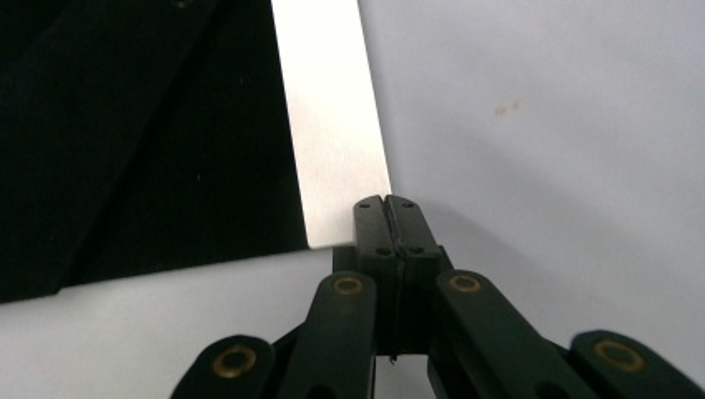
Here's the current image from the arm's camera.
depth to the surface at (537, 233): 0.12 meters.
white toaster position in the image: No white toaster in this image.
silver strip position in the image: (333, 125)
